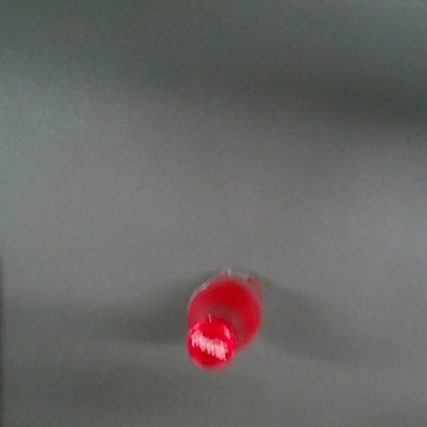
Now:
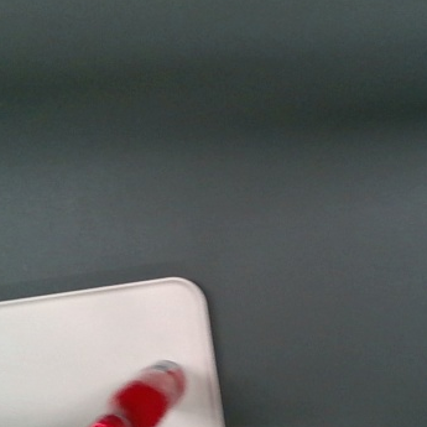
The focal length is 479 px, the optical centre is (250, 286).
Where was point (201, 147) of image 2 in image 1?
out of view
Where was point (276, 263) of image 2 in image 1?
[49, 236]
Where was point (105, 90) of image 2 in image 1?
out of view
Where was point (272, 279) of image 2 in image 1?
[42, 253]
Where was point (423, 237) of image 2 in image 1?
[218, 245]
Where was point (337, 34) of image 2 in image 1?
out of view
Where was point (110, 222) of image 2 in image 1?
out of view
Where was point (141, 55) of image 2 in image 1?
out of view
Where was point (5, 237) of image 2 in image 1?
out of view
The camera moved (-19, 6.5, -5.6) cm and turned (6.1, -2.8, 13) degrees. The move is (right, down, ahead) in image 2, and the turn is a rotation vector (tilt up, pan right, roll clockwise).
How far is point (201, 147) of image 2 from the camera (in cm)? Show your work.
Same point in image 1: out of view, so can't triangulate
Depth ≈ 49.7 cm
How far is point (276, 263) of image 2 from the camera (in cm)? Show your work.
Same point in image 1: (49, 236)
Lens distortion: small
Without the rotation = (49, 236) rotated by (-6.1, 2.8, -13) degrees = (76, 330)
Shift in x = 76 − 276 = -200 px
Pixels from centre = 76 − 250 = -174 px
Depth = (focal length × move right − pixels from centre × move ahead) ÷ shift = (479 × (-19) − (-174) × (-5.6)) ÷ (-200) = (-9101 − 974.4) ÷ (-200) = -10075.4 ÷ (-200) = 50.4 cm
